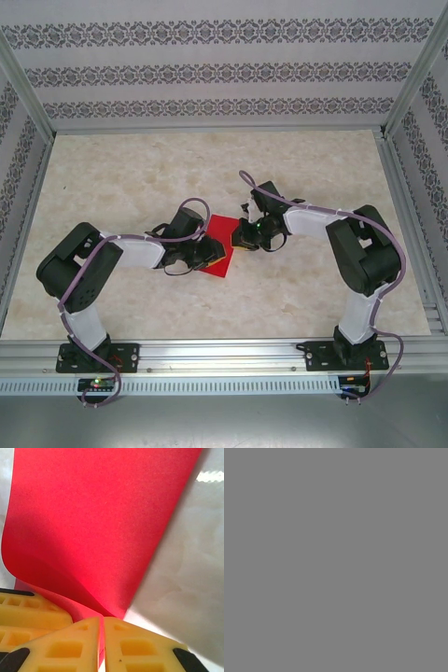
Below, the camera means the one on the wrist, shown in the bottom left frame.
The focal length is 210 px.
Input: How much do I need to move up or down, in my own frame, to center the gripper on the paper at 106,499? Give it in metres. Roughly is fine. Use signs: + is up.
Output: 0.05
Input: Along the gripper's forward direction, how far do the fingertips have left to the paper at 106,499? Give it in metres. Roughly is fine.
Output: 0.02
